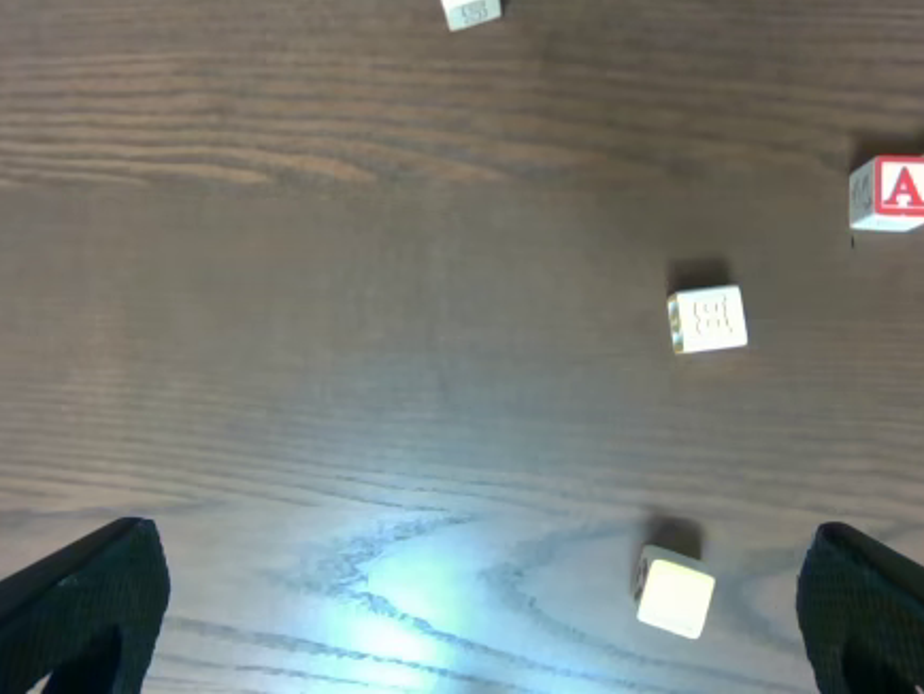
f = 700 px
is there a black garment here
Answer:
No.
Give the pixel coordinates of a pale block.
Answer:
678,588
